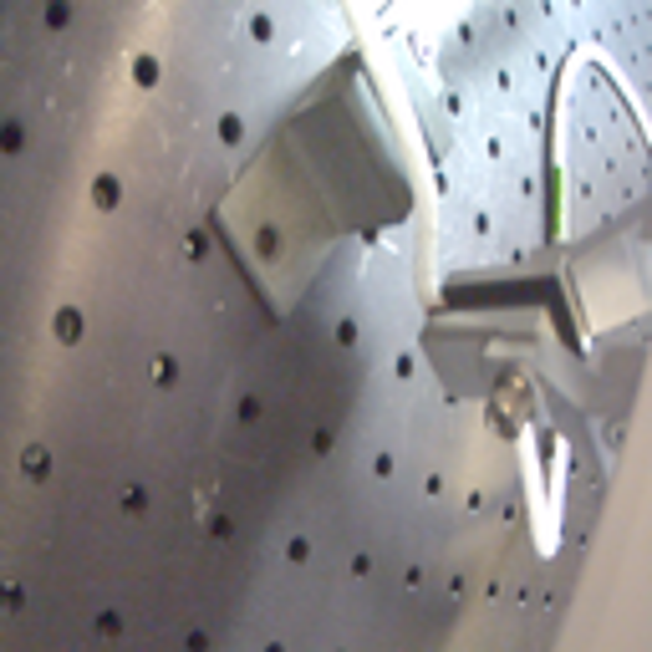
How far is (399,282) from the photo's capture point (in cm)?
16.9

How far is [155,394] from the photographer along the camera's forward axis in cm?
12.3

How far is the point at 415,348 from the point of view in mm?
174

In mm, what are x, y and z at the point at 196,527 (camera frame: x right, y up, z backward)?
(-34, -38, -130)

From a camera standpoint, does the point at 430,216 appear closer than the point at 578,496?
Yes

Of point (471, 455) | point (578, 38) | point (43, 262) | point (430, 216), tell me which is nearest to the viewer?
point (43, 262)

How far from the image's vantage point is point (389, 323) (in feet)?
0.546

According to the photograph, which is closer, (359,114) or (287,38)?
(359,114)

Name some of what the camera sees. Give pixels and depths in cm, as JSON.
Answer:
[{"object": "grey clip", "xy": [323, 170], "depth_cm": 14.0}]

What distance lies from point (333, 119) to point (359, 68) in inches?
0.51

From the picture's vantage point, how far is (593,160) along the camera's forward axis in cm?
25.0

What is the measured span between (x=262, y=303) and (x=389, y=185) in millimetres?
40

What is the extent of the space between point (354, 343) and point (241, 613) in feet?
0.220

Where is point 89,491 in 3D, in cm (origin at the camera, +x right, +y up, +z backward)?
(-5.6, -2.8, -11.3)

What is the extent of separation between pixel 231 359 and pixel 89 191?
0.156 ft

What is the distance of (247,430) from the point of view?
13.8cm

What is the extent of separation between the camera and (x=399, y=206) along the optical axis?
0.422ft

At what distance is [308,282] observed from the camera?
5.67 inches
